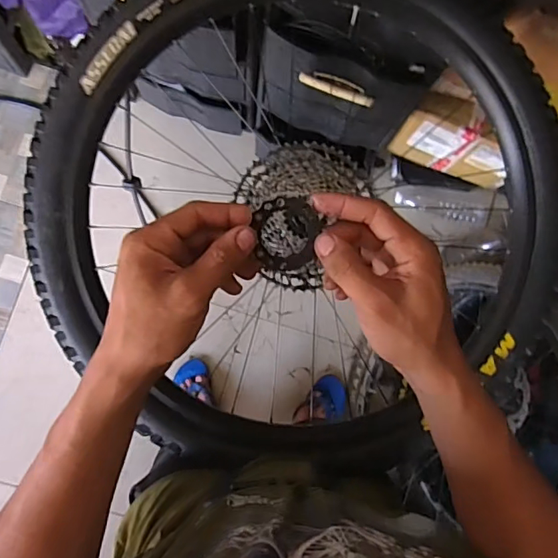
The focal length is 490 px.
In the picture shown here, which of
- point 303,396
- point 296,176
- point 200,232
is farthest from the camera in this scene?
point 303,396

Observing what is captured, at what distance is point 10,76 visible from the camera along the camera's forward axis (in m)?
1.374

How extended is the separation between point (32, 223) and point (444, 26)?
0.602 metres

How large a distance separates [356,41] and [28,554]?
2.601ft

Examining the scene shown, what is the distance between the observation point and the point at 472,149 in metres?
1.092

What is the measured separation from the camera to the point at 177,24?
2.142 ft

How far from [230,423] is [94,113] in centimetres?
45.5

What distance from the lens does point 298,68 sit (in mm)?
881

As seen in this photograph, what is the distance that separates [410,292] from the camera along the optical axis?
0.329 m

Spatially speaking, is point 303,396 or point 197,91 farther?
point 303,396

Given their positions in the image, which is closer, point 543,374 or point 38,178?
point 38,178

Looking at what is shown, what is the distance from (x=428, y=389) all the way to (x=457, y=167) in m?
1.184

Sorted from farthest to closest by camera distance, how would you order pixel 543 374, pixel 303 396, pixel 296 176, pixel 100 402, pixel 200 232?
pixel 303 396
pixel 543 374
pixel 296 176
pixel 200 232
pixel 100 402

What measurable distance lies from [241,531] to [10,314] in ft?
3.864

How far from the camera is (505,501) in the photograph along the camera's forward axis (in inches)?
13.81

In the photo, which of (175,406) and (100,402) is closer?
(100,402)

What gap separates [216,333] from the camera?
1364 millimetres

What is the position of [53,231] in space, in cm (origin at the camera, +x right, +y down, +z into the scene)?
(-29.5, -6.3, 65.6)

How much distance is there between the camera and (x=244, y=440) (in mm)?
689

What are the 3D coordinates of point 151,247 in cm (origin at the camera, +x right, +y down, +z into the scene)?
(-8.4, -2.1, 32.8)

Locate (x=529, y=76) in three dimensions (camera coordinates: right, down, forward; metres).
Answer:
(0.332, -0.268, 0.641)

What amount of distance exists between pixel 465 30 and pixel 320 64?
28.3 cm

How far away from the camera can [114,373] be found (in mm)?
318
